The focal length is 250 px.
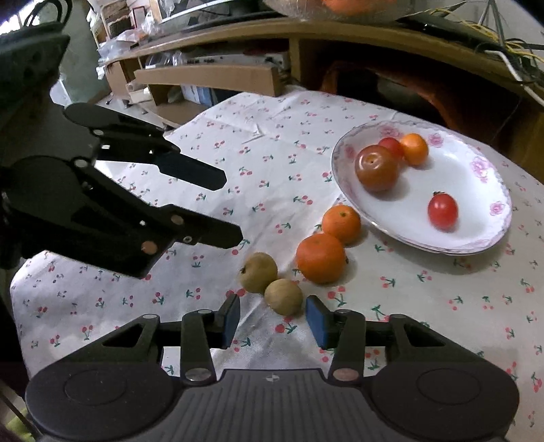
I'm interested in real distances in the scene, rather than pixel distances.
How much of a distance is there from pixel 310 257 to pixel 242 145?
0.656 ft

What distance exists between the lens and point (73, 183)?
89 millimetres

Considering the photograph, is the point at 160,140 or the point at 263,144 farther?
the point at 263,144

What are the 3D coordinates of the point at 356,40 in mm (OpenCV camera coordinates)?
(118, -286, 264)

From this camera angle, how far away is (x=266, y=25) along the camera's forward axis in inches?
11.68

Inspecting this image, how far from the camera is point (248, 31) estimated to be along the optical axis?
1.042 ft

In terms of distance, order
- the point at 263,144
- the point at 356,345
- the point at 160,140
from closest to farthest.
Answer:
the point at 356,345
the point at 160,140
the point at 263,144

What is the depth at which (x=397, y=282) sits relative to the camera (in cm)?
17.0

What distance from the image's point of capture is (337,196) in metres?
0.23

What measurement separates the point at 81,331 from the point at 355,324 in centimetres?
23.6

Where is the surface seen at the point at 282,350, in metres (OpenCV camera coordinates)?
(0.006, 0.073, 0.156)

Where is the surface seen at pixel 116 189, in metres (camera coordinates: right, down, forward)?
(-0.077, -0.024, 0.105)

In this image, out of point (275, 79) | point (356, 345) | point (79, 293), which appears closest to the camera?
point (356, 345)

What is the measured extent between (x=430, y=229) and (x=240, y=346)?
6.97 inches

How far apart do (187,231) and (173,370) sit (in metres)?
0.10

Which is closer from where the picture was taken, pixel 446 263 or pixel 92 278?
pixel 446 263

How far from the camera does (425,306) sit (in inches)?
6.04

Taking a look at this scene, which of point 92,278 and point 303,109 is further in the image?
point 303,109

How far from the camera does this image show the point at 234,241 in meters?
0.16

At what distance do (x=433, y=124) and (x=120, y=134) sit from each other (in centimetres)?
38.0

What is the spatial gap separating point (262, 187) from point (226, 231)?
4.52 inches

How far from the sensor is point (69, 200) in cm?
8.3

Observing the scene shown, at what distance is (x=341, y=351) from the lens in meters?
0.07
